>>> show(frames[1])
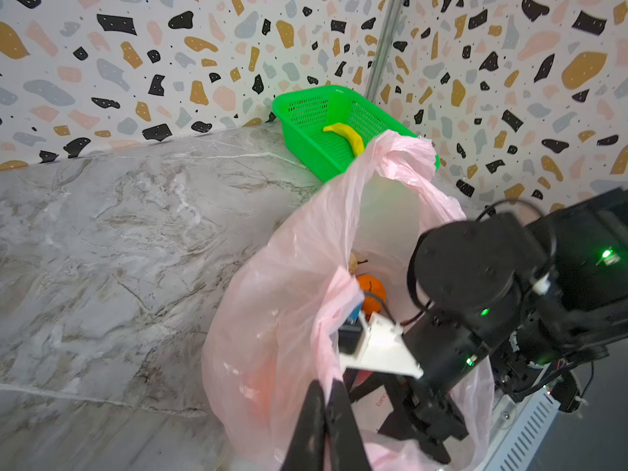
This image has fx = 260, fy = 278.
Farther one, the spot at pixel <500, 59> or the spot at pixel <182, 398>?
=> spot at pixel <500, 59>
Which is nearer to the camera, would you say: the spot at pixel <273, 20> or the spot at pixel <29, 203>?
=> spot at pixel <29, 203>
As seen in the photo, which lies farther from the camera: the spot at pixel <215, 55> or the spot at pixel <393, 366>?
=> spot at pixel <215, 55>
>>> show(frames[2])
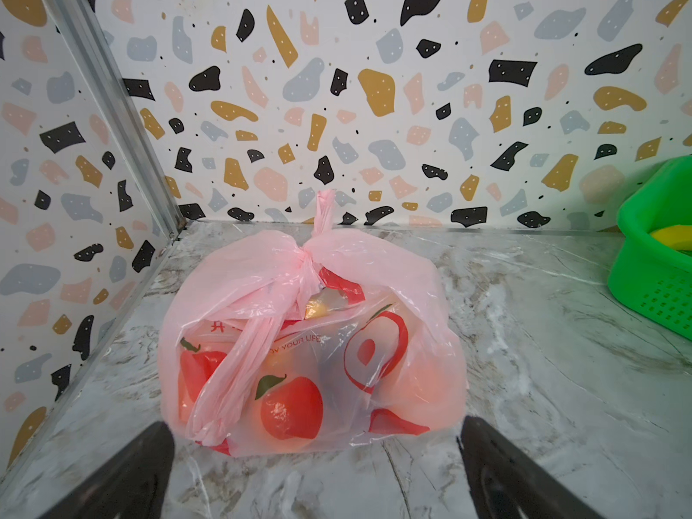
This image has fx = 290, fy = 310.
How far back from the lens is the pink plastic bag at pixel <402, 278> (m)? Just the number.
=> 0.226
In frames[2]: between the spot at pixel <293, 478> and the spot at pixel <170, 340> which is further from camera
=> spot at pixel <293, 478>
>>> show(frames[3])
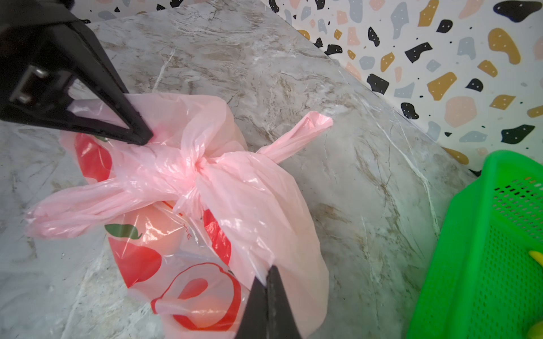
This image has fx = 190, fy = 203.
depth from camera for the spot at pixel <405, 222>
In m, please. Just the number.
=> 0.316
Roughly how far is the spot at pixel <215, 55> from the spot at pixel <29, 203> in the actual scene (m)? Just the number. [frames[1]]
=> 0.437
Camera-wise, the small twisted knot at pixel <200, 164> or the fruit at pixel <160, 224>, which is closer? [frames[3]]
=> small twisted knot
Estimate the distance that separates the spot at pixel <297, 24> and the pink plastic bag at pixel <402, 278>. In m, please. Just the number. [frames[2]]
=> 0.320
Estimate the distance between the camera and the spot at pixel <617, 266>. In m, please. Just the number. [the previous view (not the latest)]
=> 0.380
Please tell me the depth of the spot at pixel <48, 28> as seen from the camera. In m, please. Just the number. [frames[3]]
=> 0.103
